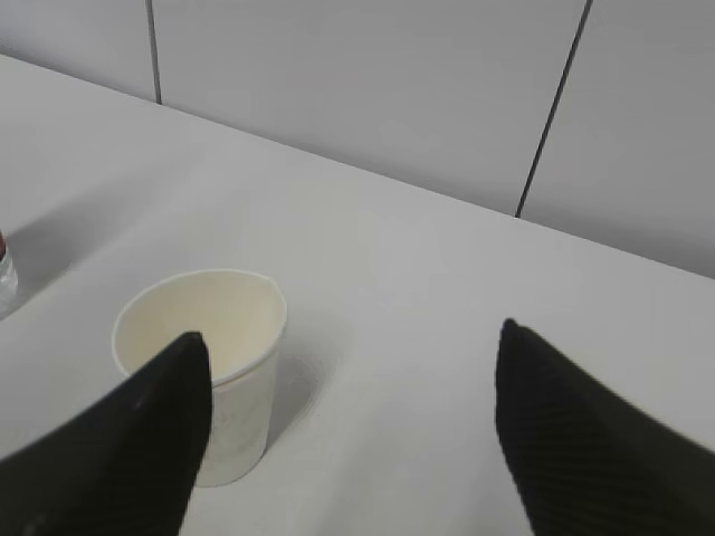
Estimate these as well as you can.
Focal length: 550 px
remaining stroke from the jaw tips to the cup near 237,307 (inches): 6
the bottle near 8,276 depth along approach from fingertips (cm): 22
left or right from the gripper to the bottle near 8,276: left
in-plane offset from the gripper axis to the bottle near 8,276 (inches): left: 8; down: 3
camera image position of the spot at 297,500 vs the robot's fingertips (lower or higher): lower
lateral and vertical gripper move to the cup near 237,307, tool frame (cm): left: 6; down: 7
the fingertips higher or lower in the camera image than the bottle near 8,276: lower
